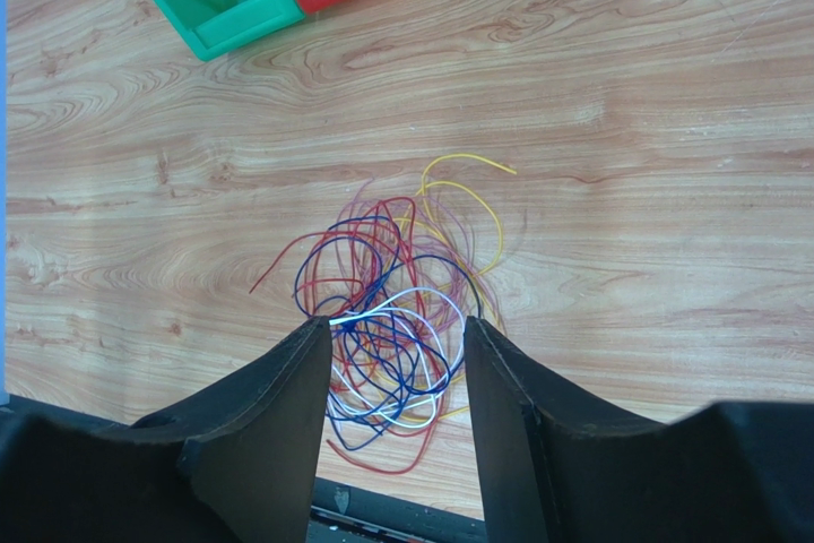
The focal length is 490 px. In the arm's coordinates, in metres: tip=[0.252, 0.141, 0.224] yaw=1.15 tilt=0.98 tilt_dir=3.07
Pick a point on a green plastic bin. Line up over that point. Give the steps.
Green plastic bin: at (217, 25)
Spot straight below the gripper: (537, 297)
Offset right in the picture ≈ -0.259 m
Offset up in the picture ≈ 0.235 m
Picture right, in the arm's axes = (cos(yaw), sin(yaw)) = (cos(1.15), sin(1.15)) = (0.408, 0.913)
Picture up, in the arm's axes = (-sin(yaw), cos(yaw)) = (-0.913, 0.408)
Move = offset right × picture right + offset up × picture up = -0.259 × (0.408, 0.913) + 0.235 × (-0.913, 0.408) = (-0.320, -0.141) m
Goal = tip + move = (0.252, 0.141) + (-0.320, -0.141) = (-0.068, 0.000) m
Distance to move = √((-0.320)² + (-0.141)²) = 0.350 m
Lined up before the move (within 0.02 m)? 0.350 ≥ 0.02, so no
